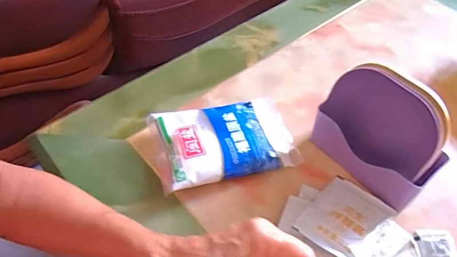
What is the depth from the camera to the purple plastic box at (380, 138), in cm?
43.9
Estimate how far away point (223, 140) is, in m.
0.476
